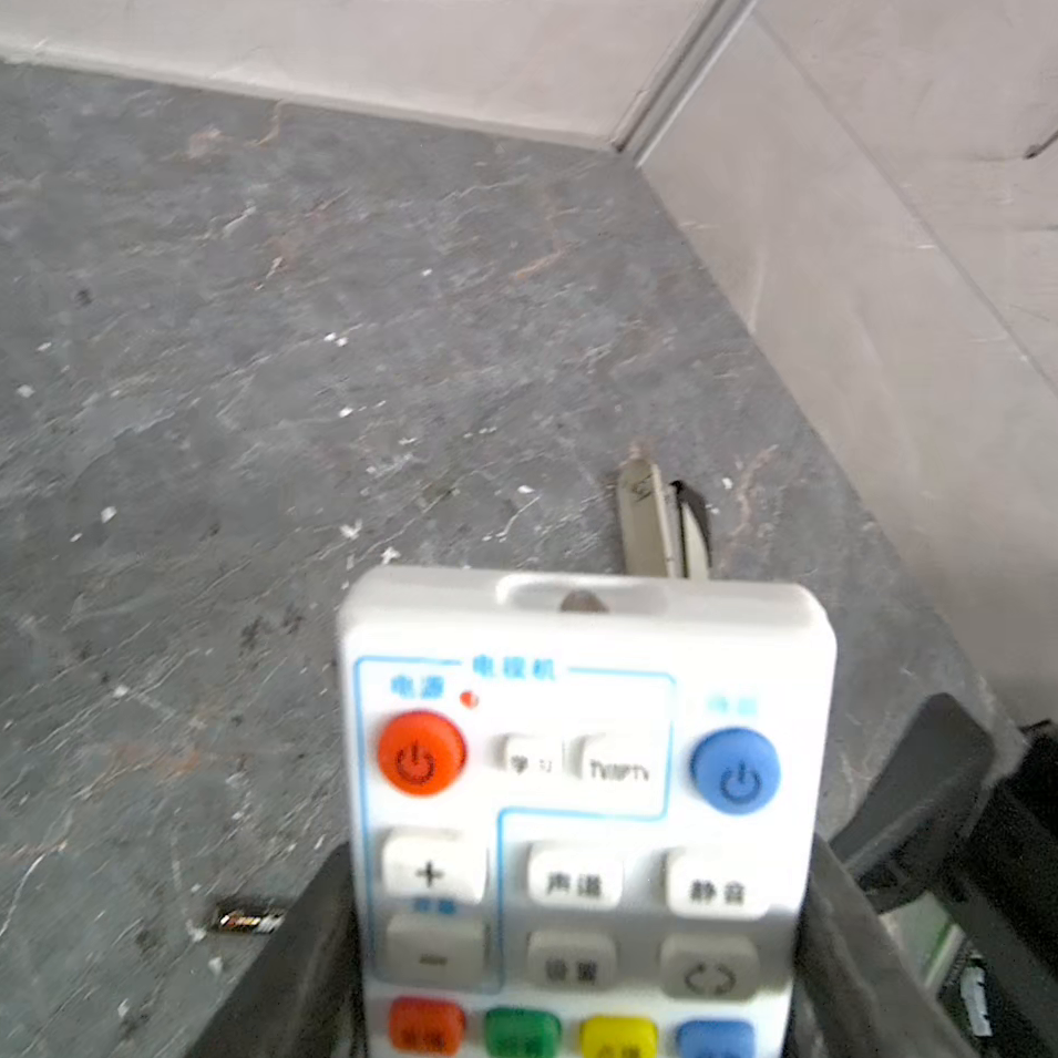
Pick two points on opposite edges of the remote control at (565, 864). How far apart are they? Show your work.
Real span ≈ 4.6 cm
Opposite edges: (353, 864), (807, 864)
Apparent span = 807 - 353 = 454 px
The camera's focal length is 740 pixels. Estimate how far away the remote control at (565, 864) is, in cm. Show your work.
Distance = focal length × real span / apparent span = 740 × 4.6 / 454 = 7.5 cm
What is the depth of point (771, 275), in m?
0.830
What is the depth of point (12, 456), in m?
0.331
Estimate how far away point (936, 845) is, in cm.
21.1
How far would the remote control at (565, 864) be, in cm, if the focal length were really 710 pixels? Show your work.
Distance = focal length × real span / apparent span = 710 × 4.6 / 454 = 7.2 cm
